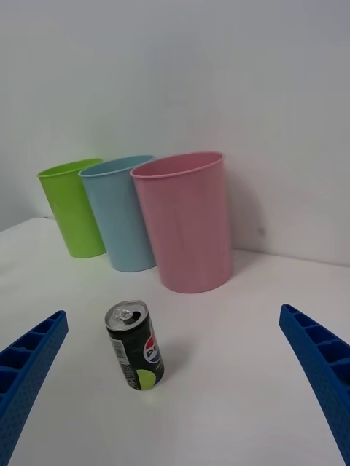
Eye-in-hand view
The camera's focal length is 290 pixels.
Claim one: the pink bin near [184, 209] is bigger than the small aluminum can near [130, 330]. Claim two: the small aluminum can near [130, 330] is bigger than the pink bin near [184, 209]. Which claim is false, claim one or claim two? claim two
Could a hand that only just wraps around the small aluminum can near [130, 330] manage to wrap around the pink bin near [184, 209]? no
